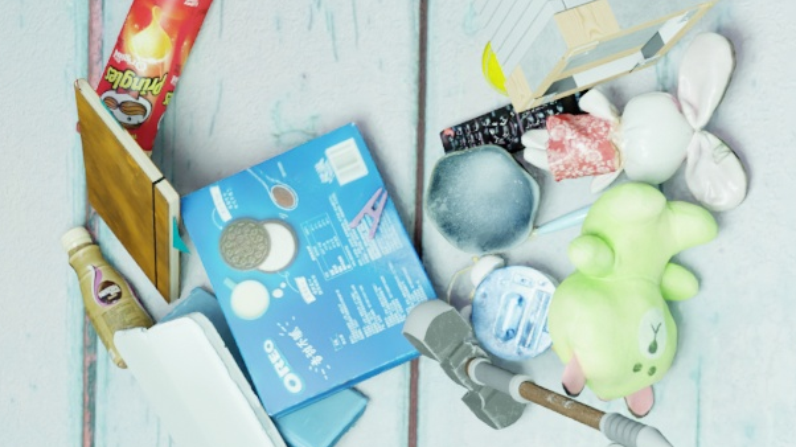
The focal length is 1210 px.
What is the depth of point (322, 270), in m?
1.165
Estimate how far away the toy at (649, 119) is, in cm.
108.0
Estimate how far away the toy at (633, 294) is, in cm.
107.0
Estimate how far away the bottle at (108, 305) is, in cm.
134.1
